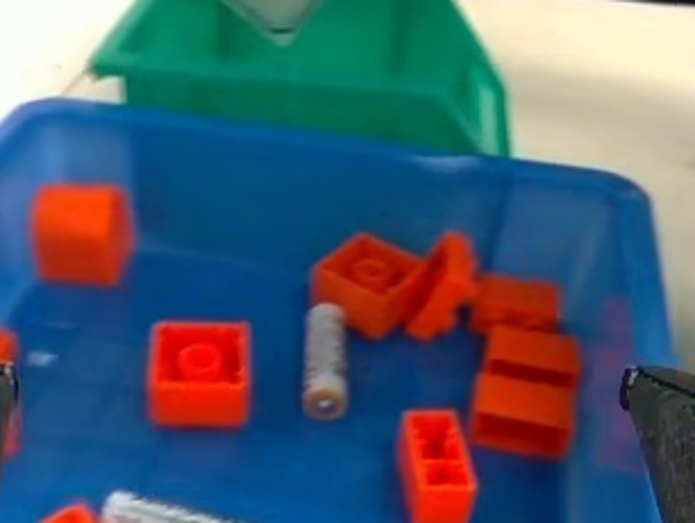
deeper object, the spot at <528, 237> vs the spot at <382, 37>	The spot at <382, 37>
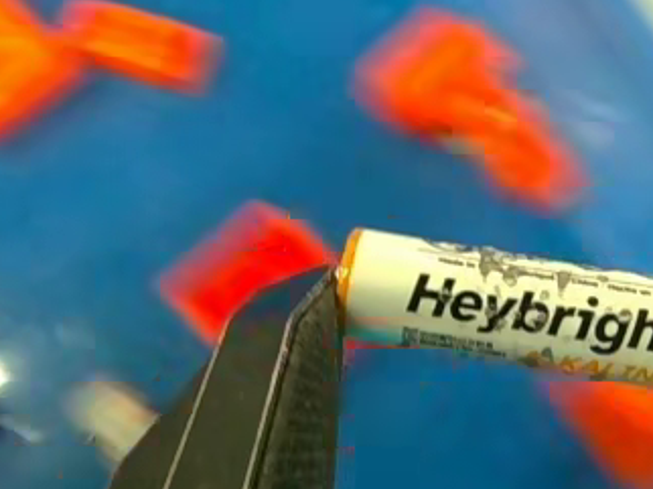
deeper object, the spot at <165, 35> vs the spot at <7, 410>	The spot at <165, 35>
